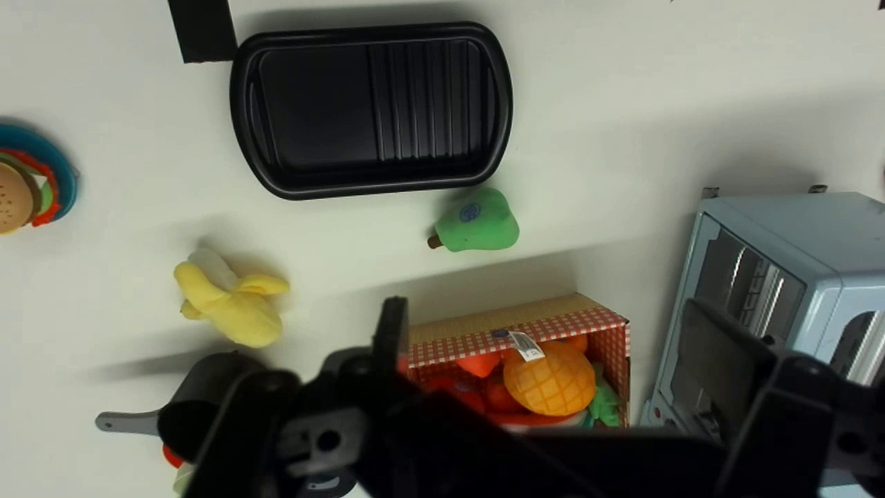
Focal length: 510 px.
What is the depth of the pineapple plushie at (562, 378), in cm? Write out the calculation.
Physical span ≈ 9.4 cm
Opposite edges: (504, 378), (594, 378)
Apparent span = 594 - 504 = 90 px
Depth = focal length · physical span / apparent span = 510 · 9.4 / 90 = 53.3 cm
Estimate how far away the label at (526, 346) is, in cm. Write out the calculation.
Physical span ≈ 3.6 cm
Opposite edges: (515, 331), (536, 359)
Apparent span = √((536 - 515)² + (359 - 331)²) = 35 px
Depth = focal length · physical span / apparent span = 510 · 3.6 / 35 = 52.5 cm
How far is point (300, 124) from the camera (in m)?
0.484
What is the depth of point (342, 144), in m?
0.498
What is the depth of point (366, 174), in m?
0.509
